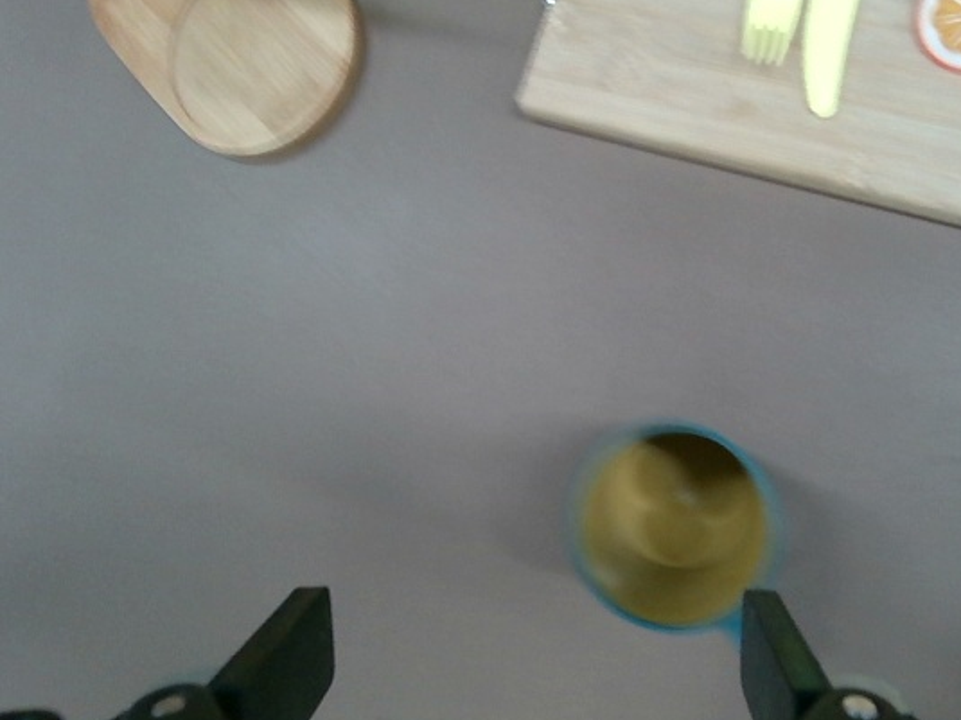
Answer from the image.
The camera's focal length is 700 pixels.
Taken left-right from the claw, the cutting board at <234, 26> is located 20.9 cm to the left.
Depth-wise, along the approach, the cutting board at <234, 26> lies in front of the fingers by 29.5 cm.
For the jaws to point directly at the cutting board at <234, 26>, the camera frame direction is up.
